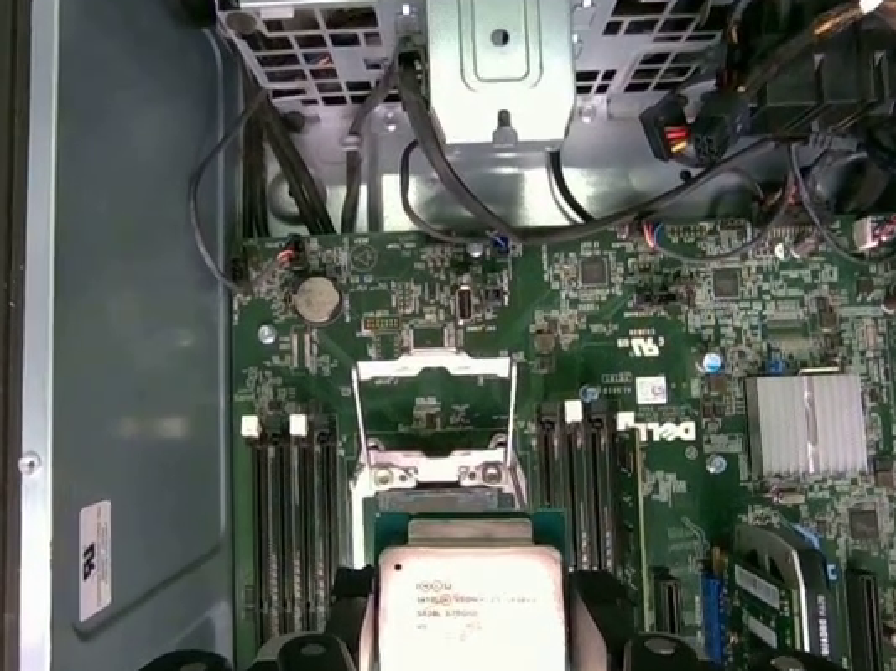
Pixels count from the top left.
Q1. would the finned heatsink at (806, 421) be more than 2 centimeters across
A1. Yes

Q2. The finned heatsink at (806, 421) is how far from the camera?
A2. Approx. 27.6 centimeters

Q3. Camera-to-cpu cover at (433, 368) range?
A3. Approx. 29.7 centimeters

